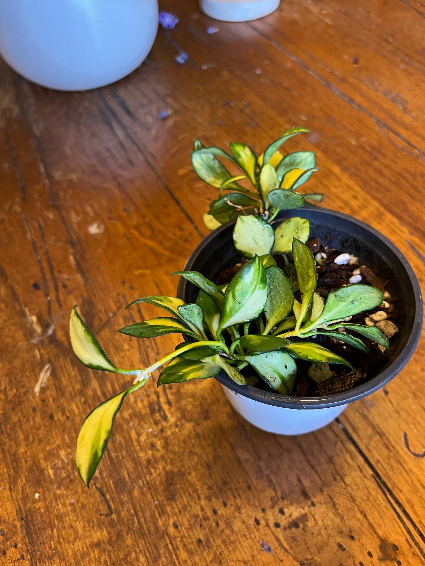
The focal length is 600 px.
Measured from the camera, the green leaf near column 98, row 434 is 25.8 cm away.
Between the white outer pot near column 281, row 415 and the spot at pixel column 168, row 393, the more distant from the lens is the spot at pixel column 168, row 393.
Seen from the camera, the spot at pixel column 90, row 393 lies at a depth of 42.0 cm.
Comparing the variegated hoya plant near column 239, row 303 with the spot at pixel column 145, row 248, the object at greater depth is the spot at pixel column 145, row 248.
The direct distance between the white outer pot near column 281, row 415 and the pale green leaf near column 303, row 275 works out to 9.2 cm.
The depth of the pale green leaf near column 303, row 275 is 30.6 cm.
